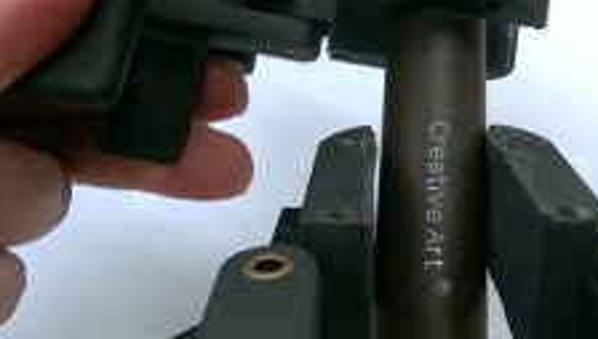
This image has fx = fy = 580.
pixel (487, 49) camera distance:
4.9 inches
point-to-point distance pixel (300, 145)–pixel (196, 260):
3.0 inches
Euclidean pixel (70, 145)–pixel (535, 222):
4.1 inches
